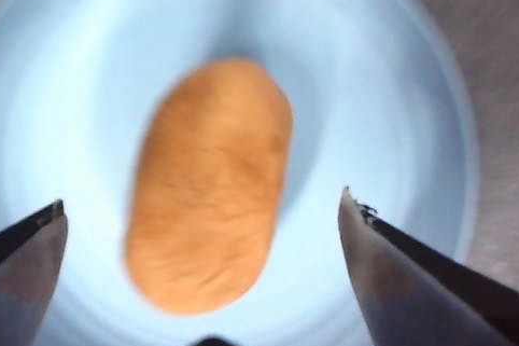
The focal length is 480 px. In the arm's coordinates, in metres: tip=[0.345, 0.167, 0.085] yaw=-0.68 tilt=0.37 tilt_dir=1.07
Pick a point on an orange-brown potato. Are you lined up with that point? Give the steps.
Orange-brown potato: at (210, 183)
Going straight down, the gripper lands at: (208, 203)
Error right in the picture ≈ 0.001 m
Error up in the picture ≈ 0.006 m
Picture right, in the arm's axes = (cos(yaw), sin(yaw)) = (cos(-0.68), sin(-0.68)) = (0.778, -0.629)
Picture up, in the arm's axes = (-sin(yaw), cos(yaw)) = (0.629, 0.778)
Move = error right × picture right + error up × picture up = 0.001 × (0.778, -0.629) + 0.006 × (0.629, 0.778) = (0.005, 0.004) m
Target = tip + move = (0.345, 0.167) + (0.005, 0.004) = (0.350, 0.171) m
Length of the move = √(0.005² + 0.004²) = 0.006 m
Lined up (within 0.02 m)? 0.006 < 0.02, so yes
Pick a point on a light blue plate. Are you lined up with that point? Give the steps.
Light blue plate: at (68, 24)
Going straight down, the gripper lands at: (208, 203)
Error right in the picture ≈ -0.060 m
Error up in the picture ≈ 0.062 m
Picture right, in the arm's axes = (cos(yaw), sin(yaw)) = (cos(-0.68), sin(-0.68)) = (0.778, -0.629)
Picture up, in the arm's axes = (-sin(yaw), cos(yaw)) = (0.629, 0.778)
Move = error right × picture right + error up × picture up = -0.060 × (0.778, -0.629) + 0.062 × (0.629, 0.778) = (-0.008, 0.086) m
Target = tip + move = (0.345, 0.167) + (-0.008, 0.086) = (0.337, 0.253) m
Length of the move = √((-0.008)² + 0.086²) = 0.086 m
Lined up (within 0.02 m)? 0.086 ≥ 0.02, so no
